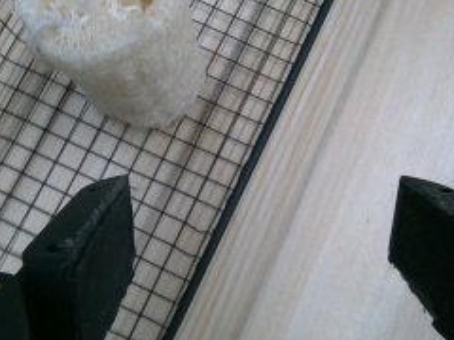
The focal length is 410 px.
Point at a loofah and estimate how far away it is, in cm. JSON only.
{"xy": [110, 31], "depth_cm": 14.1}
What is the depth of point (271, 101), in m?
0.226
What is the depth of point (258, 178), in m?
0.221
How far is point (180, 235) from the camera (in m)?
0.215
